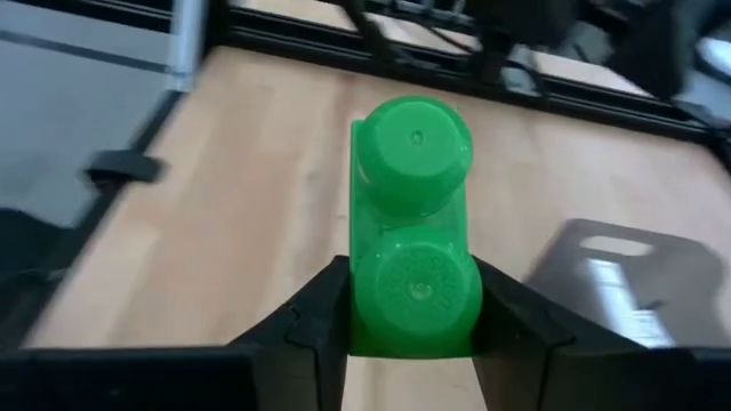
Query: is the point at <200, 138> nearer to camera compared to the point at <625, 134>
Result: yes
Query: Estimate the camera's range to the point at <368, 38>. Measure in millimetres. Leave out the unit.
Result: 467
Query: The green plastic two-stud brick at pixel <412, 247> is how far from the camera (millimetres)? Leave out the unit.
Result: 77
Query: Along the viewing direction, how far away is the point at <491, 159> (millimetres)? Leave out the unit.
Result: 433
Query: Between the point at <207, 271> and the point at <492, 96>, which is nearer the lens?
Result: point at <207, 271>
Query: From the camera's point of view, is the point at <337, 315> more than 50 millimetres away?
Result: yes
